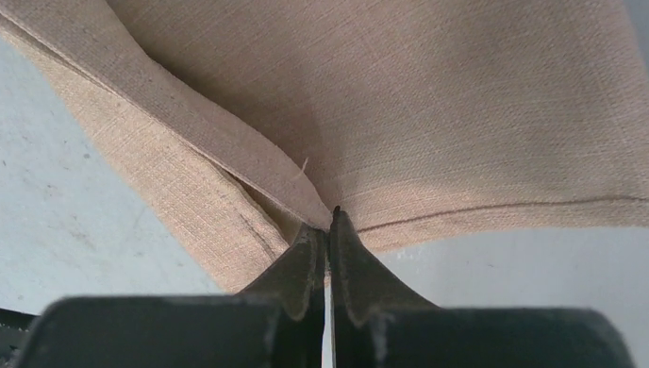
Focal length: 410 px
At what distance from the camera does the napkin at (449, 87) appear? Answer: 119 millimetres
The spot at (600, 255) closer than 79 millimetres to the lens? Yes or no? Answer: no
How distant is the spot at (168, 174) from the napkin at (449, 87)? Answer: 113 millimetres
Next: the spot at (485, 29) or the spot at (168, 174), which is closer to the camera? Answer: the spot at (485, 29)
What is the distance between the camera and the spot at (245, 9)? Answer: 125 millimetres
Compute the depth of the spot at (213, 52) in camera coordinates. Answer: 137 millimetres
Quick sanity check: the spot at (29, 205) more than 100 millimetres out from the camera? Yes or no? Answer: yes
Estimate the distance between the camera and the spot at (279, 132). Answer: 150 millimetres
